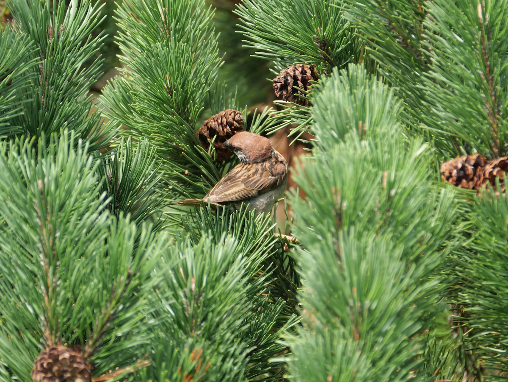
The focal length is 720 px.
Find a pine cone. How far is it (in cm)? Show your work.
Pixel: (221, 132)
Endpoints: (207, 150), (234, 110)
Span in the image = √((234 − 207)² + (150 − 110)²) = 48 px
Real span ≈ 3.5 cm
Depth = focal length × real span ÷ span in the image = 720 × 3.5 ÷ 48 = 52.5 cm
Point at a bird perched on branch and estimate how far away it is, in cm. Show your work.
Pixel: (249, 176)
Endpoints: (177, 204), (277, 151)
Span in the image = √((277 − 177)² + (204 − 151)²) = 113 px
Real span ≈ 9.3 cm
Depth = focal length × real span ÷ span in the image = 720 × 9.3 ÷ 113 = 59.3 cm
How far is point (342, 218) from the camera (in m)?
0.320
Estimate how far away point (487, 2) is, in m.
0.346
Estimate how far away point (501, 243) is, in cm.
33.4
